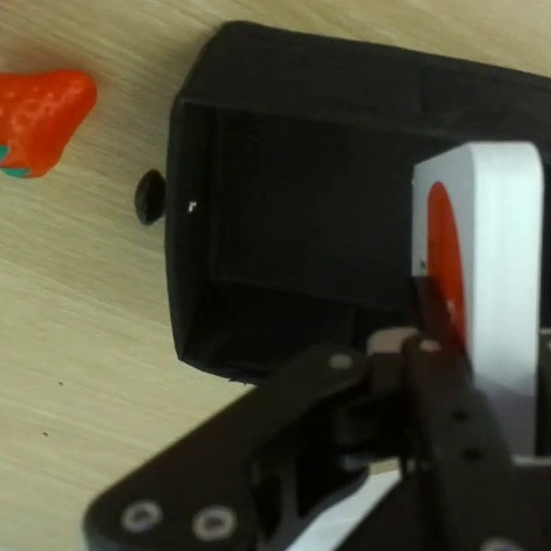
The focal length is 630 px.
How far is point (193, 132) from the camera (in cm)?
23.9
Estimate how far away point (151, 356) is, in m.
0.390
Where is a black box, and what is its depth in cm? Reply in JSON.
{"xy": [312, 115], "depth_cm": 20.6}
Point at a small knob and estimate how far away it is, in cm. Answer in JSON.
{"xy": [152, 184], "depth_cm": 26.7}
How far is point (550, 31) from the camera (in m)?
0.247
